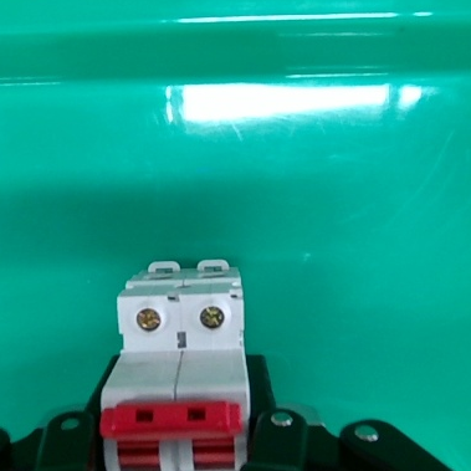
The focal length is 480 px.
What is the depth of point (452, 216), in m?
0.173
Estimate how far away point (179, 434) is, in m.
0.112
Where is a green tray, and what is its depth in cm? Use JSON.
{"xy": [388, 147], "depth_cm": 17.1}
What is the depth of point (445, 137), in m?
0.170
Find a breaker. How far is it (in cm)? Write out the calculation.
Pixel: (175, 390)
Endpoints: (107, 380), (247, 380)
Size in pixels = 247 − 107 = 140 px
Actual size ≈ 3.6 cm
Depth = focal length × actual size / size in pixels = 480 × 3.6 / 140 = 12.3 cm
